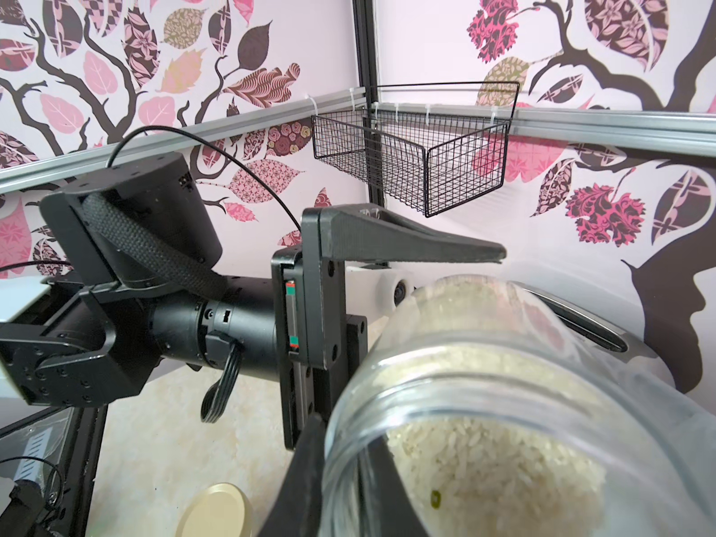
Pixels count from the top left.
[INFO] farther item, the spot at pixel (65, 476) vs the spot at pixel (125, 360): The spot at pixel (65, 476)
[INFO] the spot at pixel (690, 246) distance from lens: 357 millimeters
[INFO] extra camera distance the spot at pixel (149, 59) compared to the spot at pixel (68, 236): 336 millimeters
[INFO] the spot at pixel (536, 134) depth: 414 millimeters
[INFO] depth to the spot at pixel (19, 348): 155 millimeters
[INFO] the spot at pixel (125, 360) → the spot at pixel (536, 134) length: 496 millimeters
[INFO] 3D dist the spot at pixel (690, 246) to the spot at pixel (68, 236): 559 millimeters
